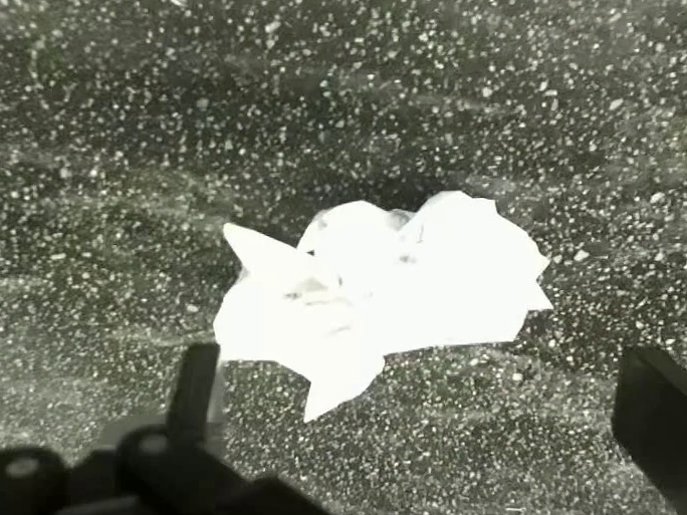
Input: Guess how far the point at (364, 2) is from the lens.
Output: approximately 254 mm
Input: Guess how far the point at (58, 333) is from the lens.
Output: approximately 342 mm
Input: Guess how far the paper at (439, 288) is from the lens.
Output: approximately 275 mm
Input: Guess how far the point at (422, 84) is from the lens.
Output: approximately 272 mm
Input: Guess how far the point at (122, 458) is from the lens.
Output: approximately 108 mm
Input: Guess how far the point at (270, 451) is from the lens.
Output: approximately 398 mm
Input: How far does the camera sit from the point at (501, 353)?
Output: approximately 356 mm
